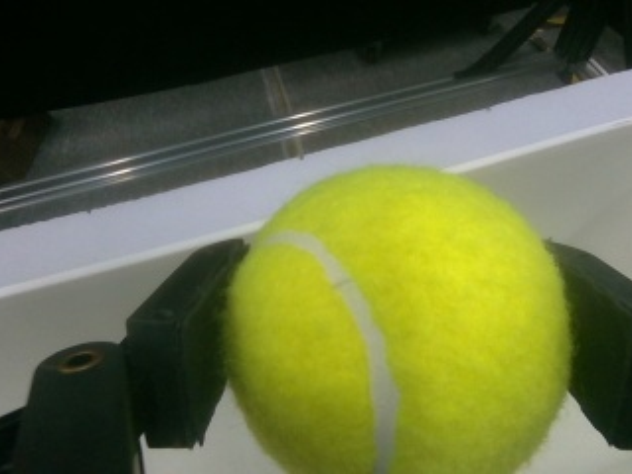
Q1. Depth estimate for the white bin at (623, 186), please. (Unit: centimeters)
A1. 14.9 cm.

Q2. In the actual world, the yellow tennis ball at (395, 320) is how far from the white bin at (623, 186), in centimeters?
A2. 13.6 cm.

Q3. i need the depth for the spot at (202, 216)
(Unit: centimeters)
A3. 24.4 cm.

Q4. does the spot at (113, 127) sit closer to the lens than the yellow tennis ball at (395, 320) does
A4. No.

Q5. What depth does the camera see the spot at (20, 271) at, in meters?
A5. 0.234 m.

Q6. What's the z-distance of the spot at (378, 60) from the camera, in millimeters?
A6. 1317 mm.

